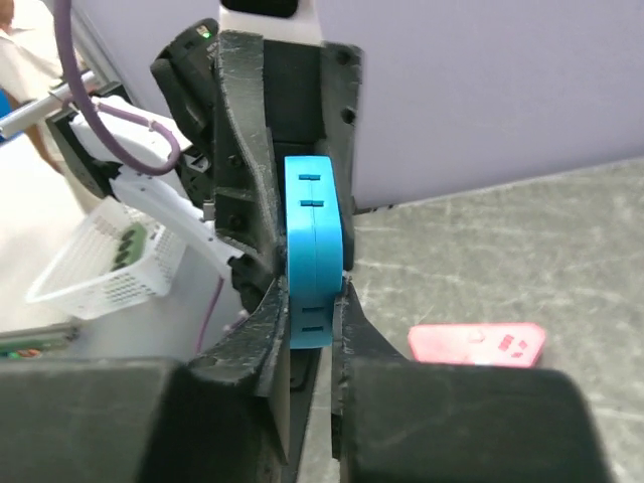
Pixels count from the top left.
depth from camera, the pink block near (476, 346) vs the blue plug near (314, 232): farther
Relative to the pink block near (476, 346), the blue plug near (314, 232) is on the left in the image.
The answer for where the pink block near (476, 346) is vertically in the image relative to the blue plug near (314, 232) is down.
